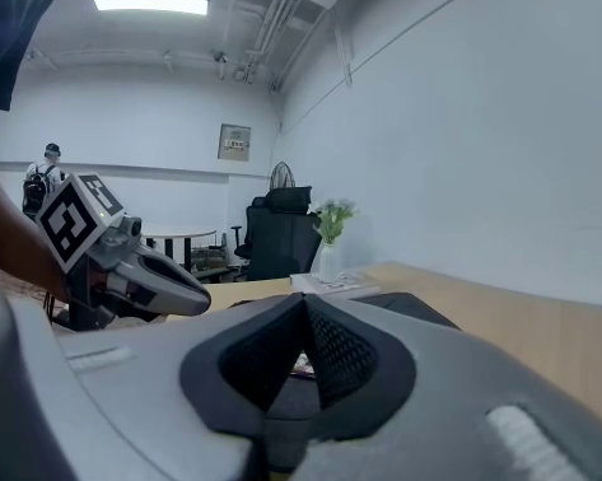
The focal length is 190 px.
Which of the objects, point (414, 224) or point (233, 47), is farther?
point (233, 47)

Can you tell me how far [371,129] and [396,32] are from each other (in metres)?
0.685

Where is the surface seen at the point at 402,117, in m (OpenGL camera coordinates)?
(0.564, 0.648, -0.836)

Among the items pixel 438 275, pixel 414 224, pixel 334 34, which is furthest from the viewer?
pixel 334 34

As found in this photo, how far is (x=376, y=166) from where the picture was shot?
1.071m

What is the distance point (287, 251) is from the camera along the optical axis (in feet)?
3.629

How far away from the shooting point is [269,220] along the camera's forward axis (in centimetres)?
120.1

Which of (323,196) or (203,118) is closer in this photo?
(323,196)

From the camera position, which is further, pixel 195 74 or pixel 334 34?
pixel 195 74

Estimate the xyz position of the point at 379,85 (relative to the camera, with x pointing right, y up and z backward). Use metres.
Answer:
(0.509, 0.957, -0.919)

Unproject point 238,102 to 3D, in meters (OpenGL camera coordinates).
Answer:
(-0.947, 1.988, -2.303)

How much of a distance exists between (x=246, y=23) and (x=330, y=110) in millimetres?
1606

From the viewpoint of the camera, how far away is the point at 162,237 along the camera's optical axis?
1362mm

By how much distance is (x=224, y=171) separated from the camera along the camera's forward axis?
247.4 centimetres

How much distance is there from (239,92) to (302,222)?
2552mm

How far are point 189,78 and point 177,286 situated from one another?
3228 millimetres

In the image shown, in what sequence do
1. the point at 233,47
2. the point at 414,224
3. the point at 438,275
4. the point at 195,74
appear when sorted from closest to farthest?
the point at 438,275 → the point at 414,224 → the point at 233,47 → the point at 195,74

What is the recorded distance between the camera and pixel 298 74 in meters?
1.937

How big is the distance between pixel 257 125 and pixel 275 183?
1381 mm

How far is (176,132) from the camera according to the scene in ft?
6.817

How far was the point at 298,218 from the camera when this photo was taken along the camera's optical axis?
1103mm

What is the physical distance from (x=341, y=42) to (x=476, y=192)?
1.596 metres

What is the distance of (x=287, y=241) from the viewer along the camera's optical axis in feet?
3.661
